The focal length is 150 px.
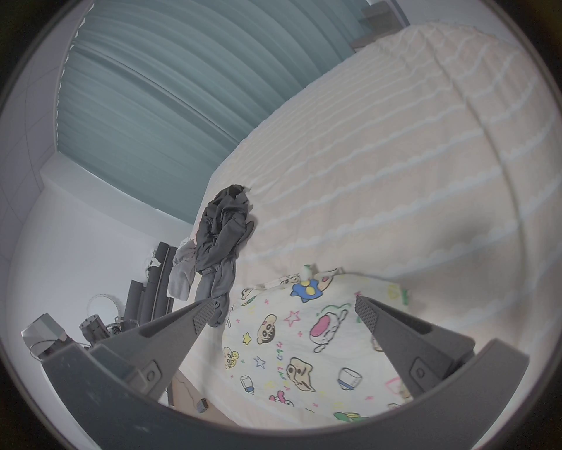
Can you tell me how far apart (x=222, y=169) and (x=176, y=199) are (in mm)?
1243

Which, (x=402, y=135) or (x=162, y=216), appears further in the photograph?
(x=162, y=216)

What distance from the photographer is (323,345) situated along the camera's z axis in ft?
0.47

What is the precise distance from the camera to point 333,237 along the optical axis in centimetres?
23.8

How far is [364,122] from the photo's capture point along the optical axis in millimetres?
290

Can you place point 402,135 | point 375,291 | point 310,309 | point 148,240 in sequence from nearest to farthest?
point 375,291, point 310,309, point 402,135, point 148,240

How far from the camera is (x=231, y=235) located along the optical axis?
0.38 m

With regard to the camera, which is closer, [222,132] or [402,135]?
[402,135]

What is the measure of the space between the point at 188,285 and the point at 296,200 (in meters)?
0.60

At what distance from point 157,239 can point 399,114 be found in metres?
2.58

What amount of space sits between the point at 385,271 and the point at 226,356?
30.3cm

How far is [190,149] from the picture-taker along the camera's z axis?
1.32 m

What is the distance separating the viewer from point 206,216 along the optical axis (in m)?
0.48

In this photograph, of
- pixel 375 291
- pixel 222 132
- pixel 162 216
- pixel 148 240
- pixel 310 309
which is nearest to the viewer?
pixel 375 291

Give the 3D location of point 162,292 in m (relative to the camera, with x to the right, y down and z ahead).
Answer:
(-1.516, 0.863, 1.552)

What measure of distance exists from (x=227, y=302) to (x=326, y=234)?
12.09 inches

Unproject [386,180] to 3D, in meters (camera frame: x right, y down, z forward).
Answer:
(0.170, -0.072, 0.208)

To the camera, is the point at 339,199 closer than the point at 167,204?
Yes

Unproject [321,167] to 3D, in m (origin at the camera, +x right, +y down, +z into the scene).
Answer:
(0.095, -0.133, 0.328)

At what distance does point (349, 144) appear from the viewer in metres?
0.30

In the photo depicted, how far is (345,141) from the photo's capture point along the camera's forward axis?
31.0 centimetres

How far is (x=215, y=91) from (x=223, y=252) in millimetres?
1346

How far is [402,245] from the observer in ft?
0.52
